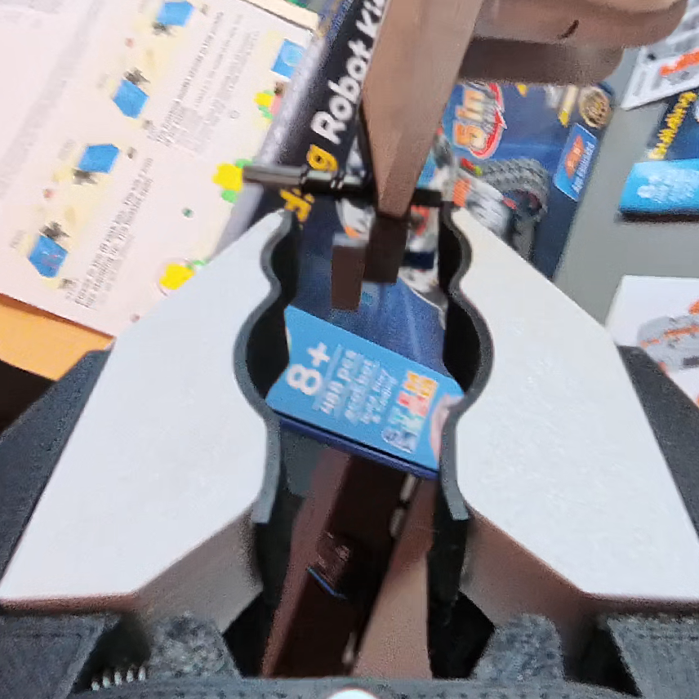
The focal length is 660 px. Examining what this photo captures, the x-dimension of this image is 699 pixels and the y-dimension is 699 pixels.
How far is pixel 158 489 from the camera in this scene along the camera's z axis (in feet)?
0.25

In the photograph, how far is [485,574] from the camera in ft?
0.24

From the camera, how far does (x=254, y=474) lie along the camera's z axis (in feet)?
0.26

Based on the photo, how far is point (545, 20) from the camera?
0.12 meters

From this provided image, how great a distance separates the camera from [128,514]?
2.95 inches

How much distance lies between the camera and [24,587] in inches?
2.71

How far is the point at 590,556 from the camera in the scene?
0.07 m
